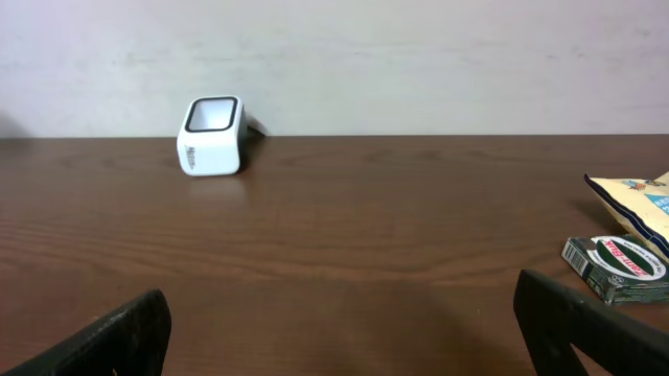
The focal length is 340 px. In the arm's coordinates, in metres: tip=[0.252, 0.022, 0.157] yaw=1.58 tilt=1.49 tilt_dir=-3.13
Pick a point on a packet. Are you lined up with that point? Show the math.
Packet: pixel (638, 198)
Going straight down, the gripper lands: below the picture
Offset right in the picture ~ 0.299 m
Offset up in the picture ~ 0.221 m
Picture right, in the arm's axes = (cos(yaw), sin(yaw)) = (cos(1.58), sin(1.58)) = (-0.009, 1.000)
Picture up, in the arm's axes = (-sin(yaw), cos(yaw)) = (-1.000, -0.009)
Move = offset right * picture right + offset up * picture up = 0.299 * (-0.009, 1.000) + 0.221 * (-1.000, -0.009) = (-0.224, 0.297) m
Goal = tip + move = (0.252, 0.022) + (-0.224, 0.297) = (0.028, 0.319) m
Distance to move = sqrt((-0.224)**2 + 0.297**2) = 0.372 m
Lined up (within 0.02 m)? 0.372 >= 0.02, so no
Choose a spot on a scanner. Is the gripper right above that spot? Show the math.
Scanner: pixel (212, 136)
Going straight down, the gripper lands: below the picture
Offset right in the picture ~ -0.177 m
Offset up in the picture ~ 0.395 m
Picture right, in the arm's axes = (cos(yaw), sin(yaw)) = (cos(1.58), sin(1.58)) = (-0.009, 1.000)
Picture up, in the arm's axes = (-sin(yaw), cos(yaw)) = (-1.000, -0.009)
Move = offset right * picture right + offset up * picture up = -0.177 * (-0.009, 1.000) + 0.395 * (-1.000, -0.009) = (-0.393, -0.181) m
Goal = tip + move = (0.252, 0.022) + (-0.393, -0.181) = (-0.141, -0.159) m
Distance to move = sqrt((-0.393)**2 + (-0.181)**2) = 0.433 m
Lined up (within 0.02 m)? 0.433 >= 0.02, so no
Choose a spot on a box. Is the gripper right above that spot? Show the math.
Box: pixel (617, 256)
Going straight down, the gripper lands: below the picture
Offset right in the picture ~ 0.250 m
Offset up in the picture ~ 0.167 m
Picture right, in the arm's axes = (cos(yaw), sin(yaw)) = (cos(1.58), sin(1.58)) = (-0.009, 1.000)
Picture up, in the arm's axes = (-sin(yaw), cos(yaw)) = (-1.000, -0.009)
Move = offset right * picture right + offset up * picture up = 0.250 * (-0.009, 1.000) + 0.167 * (-1.000, -0.009) = (-0.169, 0.248) m
Goal = tip + move = (0.252, 0.022) + (-0.169, 0.248) = (0.083, 0.270) m
Distance to move = sqrt((-0.169)**2 + 0.248**2) = 0.300 m
Lined up (within 0.02 m)? 0.300 >= 0.02, so no
